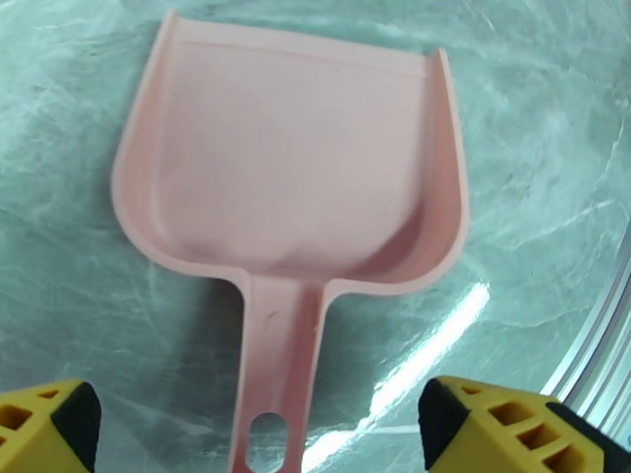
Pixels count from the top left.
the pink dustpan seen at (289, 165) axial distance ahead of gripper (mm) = 99
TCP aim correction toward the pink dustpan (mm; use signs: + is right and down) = [10, -29]
